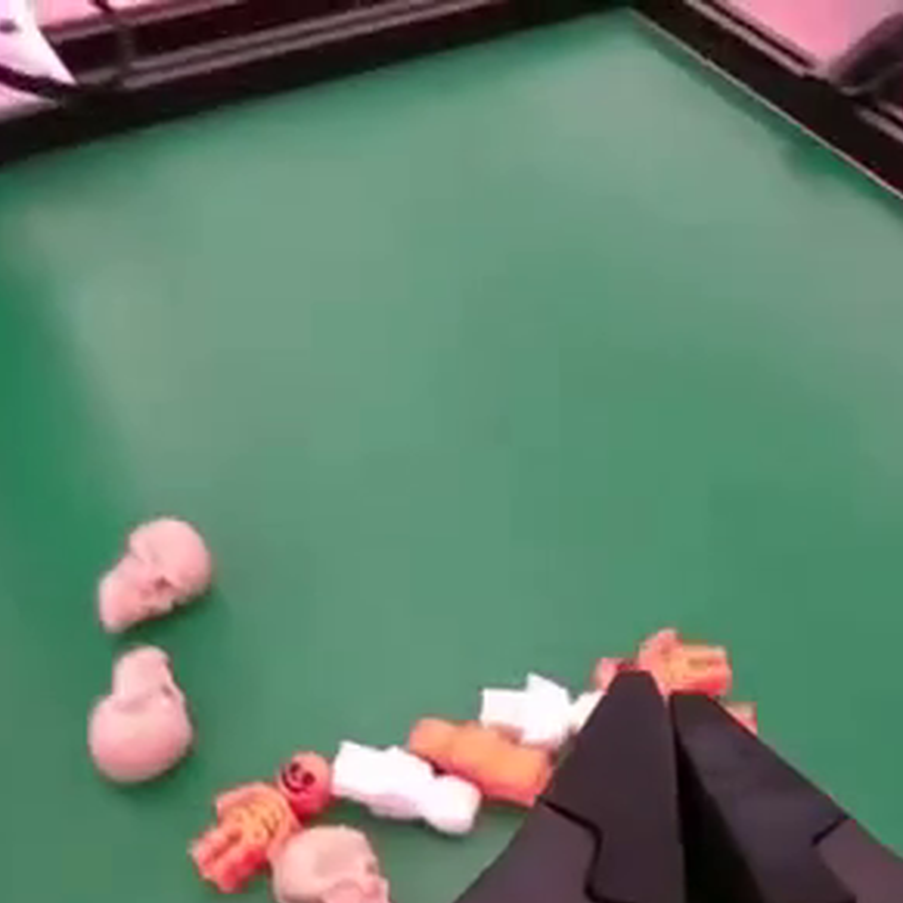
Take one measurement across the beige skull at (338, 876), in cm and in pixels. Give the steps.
Actual size ~ 2.2 cm
Edges: (274, 876), (380, 876)
Size in the image = 380 - 274 = 106 px
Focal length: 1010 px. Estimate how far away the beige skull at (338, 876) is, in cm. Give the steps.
Distance = focal length * actual size / size in the image = 1010 * 2.2 / 106 = 21.0 cm
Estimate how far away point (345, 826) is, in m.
0.239
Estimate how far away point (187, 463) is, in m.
0.307
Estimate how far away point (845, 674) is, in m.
0.274
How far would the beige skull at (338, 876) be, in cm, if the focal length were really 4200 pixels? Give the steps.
Distance = focal length * actual size / size in the image = 4200 * 2.2 / 106 = 87.2 cm
